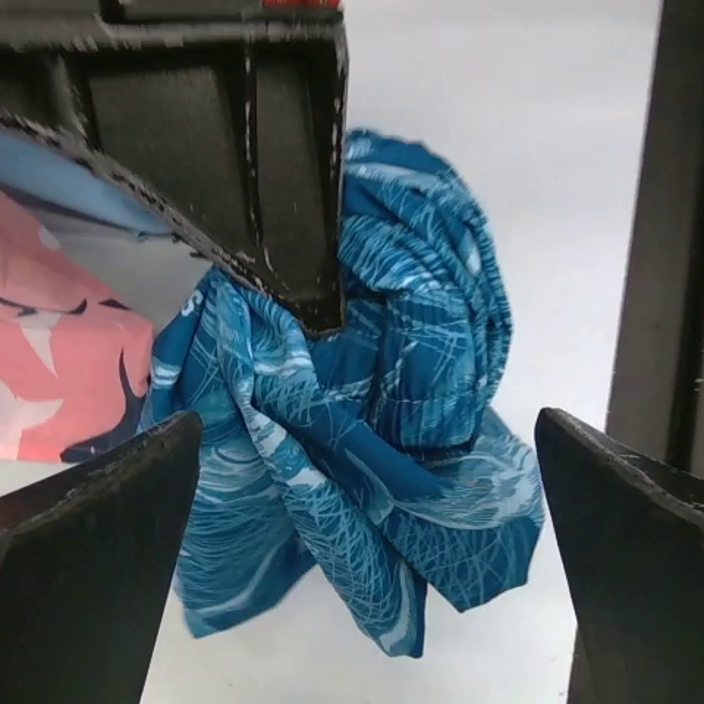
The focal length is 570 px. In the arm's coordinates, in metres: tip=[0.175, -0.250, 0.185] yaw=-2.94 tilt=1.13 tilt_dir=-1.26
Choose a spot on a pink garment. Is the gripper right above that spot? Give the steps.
Pink garment: at (25, 360)
Going straight down, the gripper lands at: (367, 424)
Gap right in the picture ≈ -0.257 m
Gap up in the picture ≈ 0.065 m
Picture right, in the arm's axes = (cos(yaw), sin(yaw)) = (cos(-2.94), sin(-2.94)) = (-0.980, -0.200)
Picture up, in the arm's axes = (-sin(yaw), cos(yaw)) = (0.200, -0.980)
Move = gap right × picture right + gap up × picture up = -0.257 × (-0.980, -0.200) + 0.065 × (0.200, -0.980) = (0.265, -0.012) m
Goal = tip + move = (0.175, -0.250) + (0.265, -0.012) = (0.440, -0.262) m
Distance to move = √(0.265² + (-0.012)²) = 0.265 m
Lined up (within 0.02 m)? 0.265 ≥ 0.02, so no
